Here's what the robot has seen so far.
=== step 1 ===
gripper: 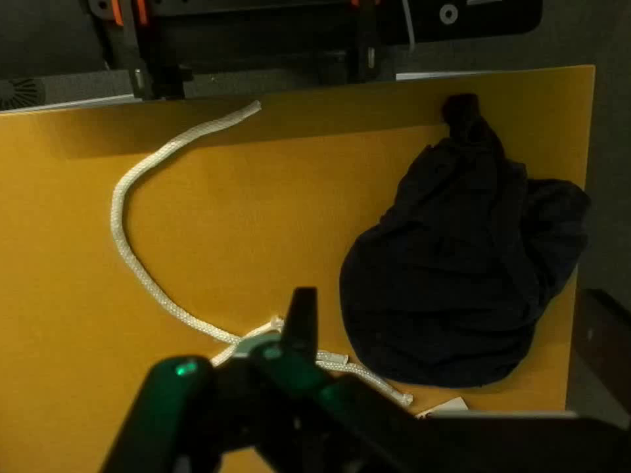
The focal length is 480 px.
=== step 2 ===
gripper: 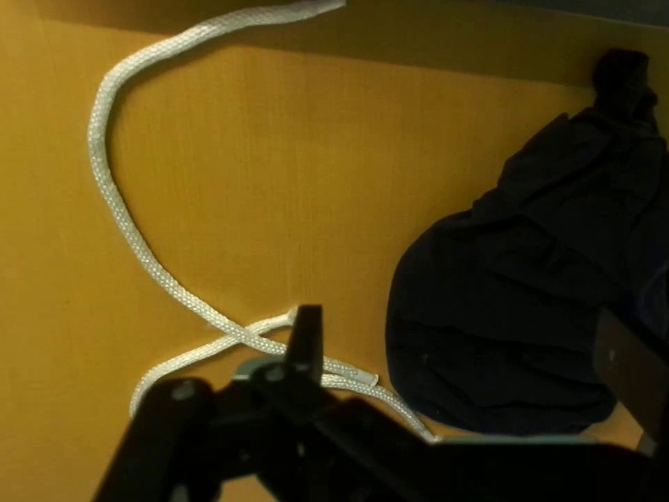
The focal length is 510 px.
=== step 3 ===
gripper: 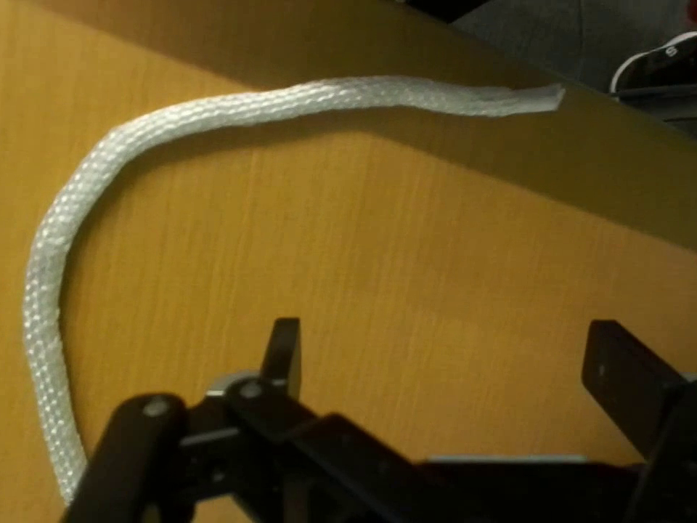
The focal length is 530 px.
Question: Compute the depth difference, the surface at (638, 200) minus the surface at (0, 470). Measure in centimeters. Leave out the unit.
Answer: 4.7

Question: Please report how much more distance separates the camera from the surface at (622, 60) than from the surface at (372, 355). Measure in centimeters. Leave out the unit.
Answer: 84.5

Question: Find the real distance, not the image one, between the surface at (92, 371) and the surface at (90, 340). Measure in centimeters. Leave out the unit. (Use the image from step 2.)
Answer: 3.9

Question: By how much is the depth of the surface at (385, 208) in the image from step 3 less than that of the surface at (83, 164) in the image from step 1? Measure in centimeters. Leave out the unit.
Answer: 37.5

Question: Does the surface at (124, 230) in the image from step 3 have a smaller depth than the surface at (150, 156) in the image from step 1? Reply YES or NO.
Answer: YES.

